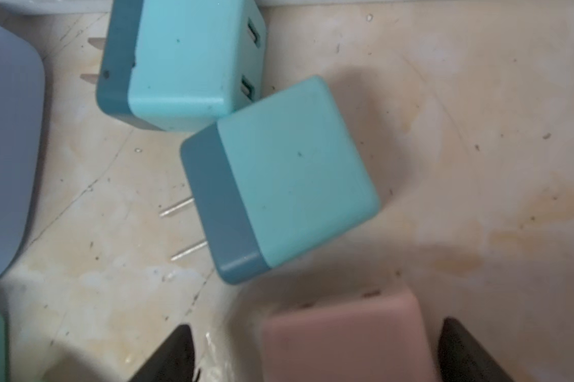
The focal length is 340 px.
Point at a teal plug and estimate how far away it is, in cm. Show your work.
Pixel: (281, 175)
Edges: (199, 215), (353, 143)
Span in the image = sqrt((353 - 199)^2 + (215 - 143)^2) = 170 px
Real span: about 4.4 cm
Depth = focal length * real span / span in the image = 340 * 4.4 / 170 = 8.8 cm
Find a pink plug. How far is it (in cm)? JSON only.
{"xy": [345, 381], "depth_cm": 7.4}
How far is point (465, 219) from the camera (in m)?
0.102
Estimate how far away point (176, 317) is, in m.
0.113
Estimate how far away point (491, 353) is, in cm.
9.5
